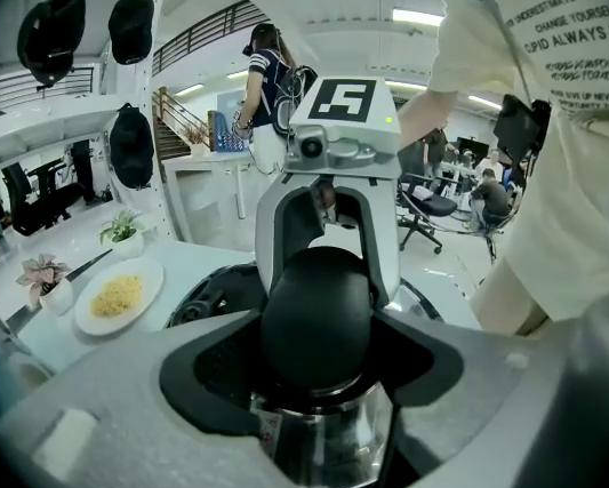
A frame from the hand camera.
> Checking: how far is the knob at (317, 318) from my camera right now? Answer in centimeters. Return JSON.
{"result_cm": 9.3}
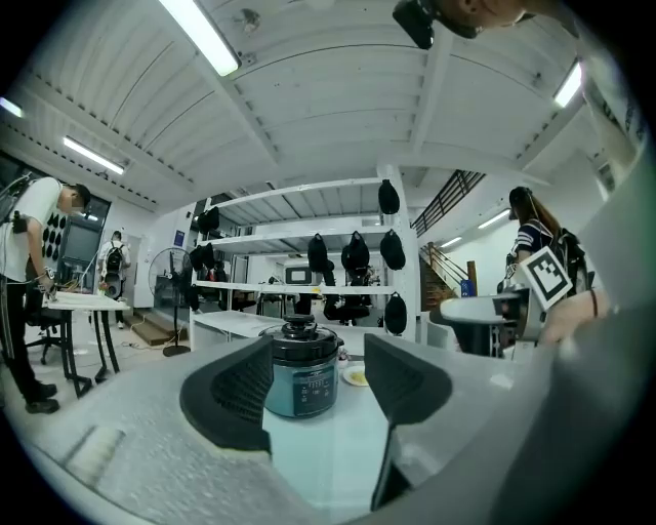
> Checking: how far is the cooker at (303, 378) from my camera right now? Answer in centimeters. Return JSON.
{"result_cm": 31.3}
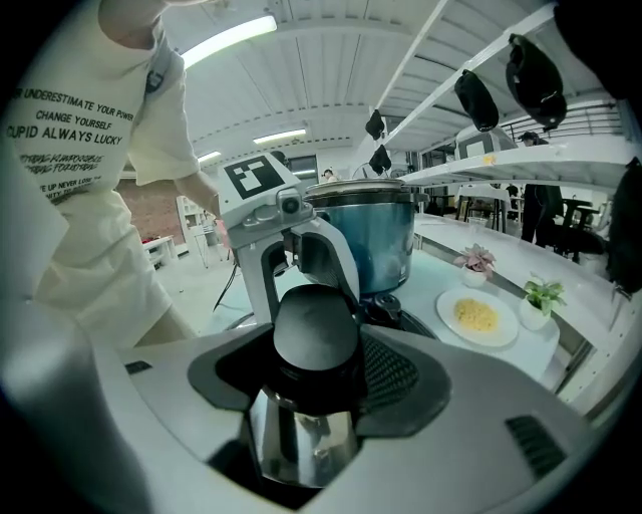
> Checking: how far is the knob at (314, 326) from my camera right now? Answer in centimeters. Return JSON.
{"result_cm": 8.9}
